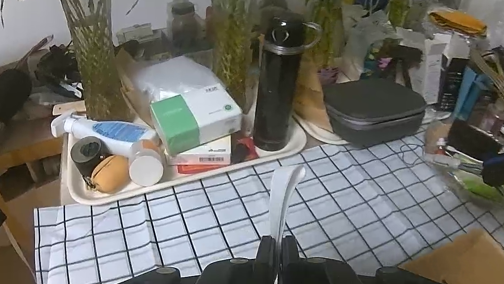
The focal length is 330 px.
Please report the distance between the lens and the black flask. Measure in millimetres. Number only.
469
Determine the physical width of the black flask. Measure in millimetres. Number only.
58
